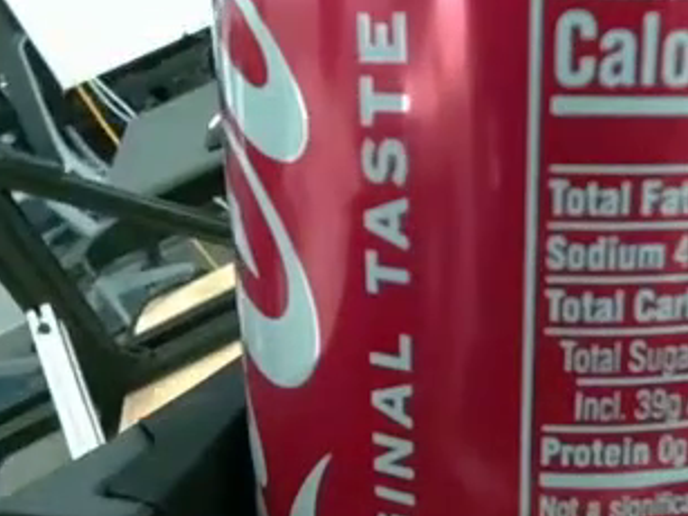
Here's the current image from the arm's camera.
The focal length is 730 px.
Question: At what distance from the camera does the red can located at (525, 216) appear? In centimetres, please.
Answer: It's 5.2cm away.

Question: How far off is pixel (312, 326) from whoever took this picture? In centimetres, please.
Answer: It's 6.4cm away.

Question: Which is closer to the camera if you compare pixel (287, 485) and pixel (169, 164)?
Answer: The closer one is pixel (287, 485).

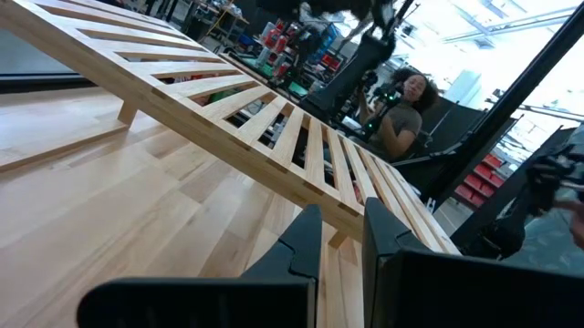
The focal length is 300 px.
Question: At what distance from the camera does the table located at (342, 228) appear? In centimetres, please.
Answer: It's 19.5cm away.

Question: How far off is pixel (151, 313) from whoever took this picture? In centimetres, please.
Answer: It's 3.5cm away.

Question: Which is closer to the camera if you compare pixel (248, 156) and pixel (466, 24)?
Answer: The closer one is pixel (248, 156).

